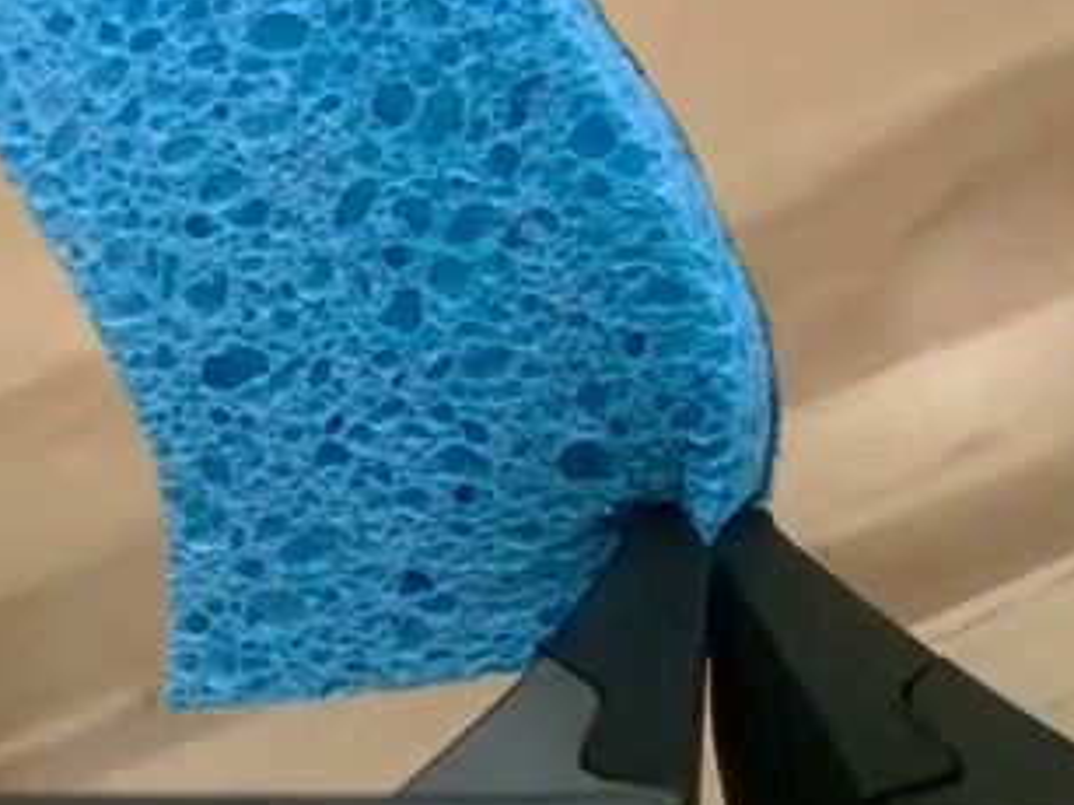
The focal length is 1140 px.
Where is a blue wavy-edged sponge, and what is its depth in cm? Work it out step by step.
Position in the image: (330, 124)
Edge pixels: (59, 254), (632, 59)
Span in the image = sqrt((632 - 59)^2 + (254 - 59)^2) = 605 px
True span: about 5.9 cm
Depth = focal length * true span / span in the image = 1140 * 5.9 / 605 = 11.1 cm
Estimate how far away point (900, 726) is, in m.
0.065
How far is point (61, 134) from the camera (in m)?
0.108
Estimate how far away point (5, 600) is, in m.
0.193
